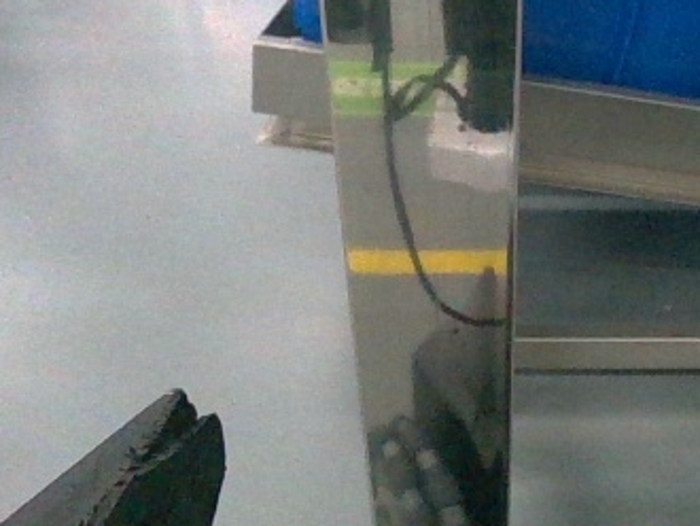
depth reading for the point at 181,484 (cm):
9
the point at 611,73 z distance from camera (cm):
82
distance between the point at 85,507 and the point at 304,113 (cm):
78
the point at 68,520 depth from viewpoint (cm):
8
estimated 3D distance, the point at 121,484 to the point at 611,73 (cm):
81
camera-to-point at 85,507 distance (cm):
8
